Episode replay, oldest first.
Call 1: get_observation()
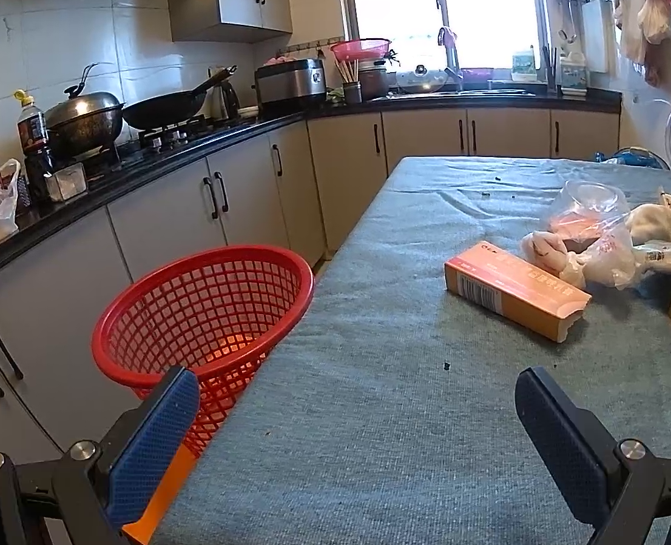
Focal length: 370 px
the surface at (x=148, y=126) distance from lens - 111 centimetres.
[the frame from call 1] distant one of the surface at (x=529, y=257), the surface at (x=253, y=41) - The surface at (x=253, y=41).
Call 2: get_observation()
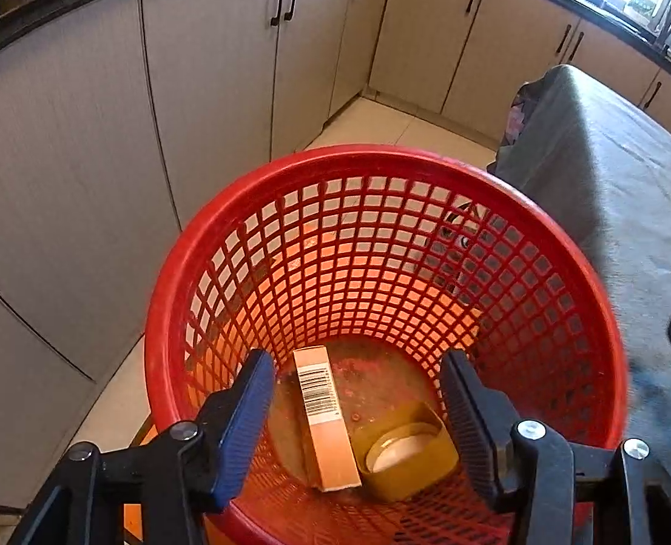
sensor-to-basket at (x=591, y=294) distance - 15 centimetres.
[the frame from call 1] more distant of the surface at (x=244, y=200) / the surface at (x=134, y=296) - The surface at (x=244, y=200).
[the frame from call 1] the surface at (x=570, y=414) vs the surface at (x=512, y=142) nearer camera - The surface at (x=570, y=414).
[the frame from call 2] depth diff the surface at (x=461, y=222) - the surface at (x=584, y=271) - 4 centimetres.
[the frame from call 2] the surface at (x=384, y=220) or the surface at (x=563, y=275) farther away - The surface at (x=384, y=220).
